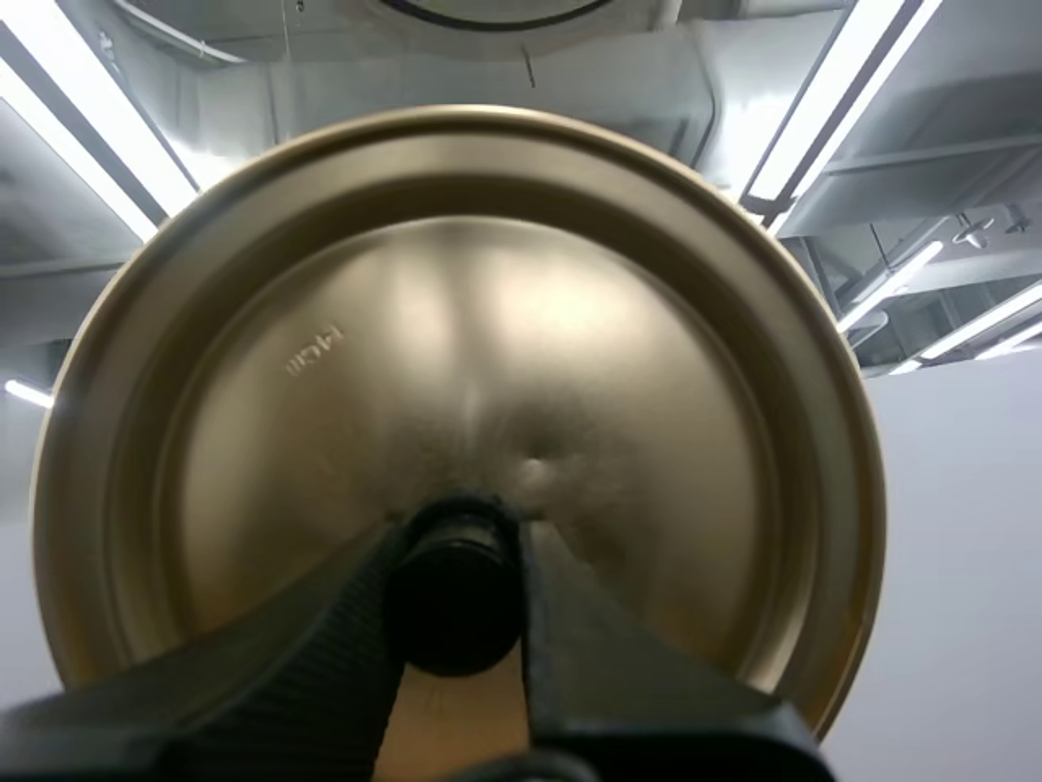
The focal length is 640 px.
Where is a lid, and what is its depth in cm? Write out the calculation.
Position in the image: (429, 305)
Edges: (60, 382), (873, 433)
Apparent span = sqrt((873 - 60)^2 + (433 - 382)^2) = 815 px
Real span: about 18.6 cm
Depth = focal length * real span / apparent span = 640 * 18.6 / 815 = 14.6 cm
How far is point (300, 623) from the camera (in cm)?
8.0
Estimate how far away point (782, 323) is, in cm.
15.1
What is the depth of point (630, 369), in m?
0.158
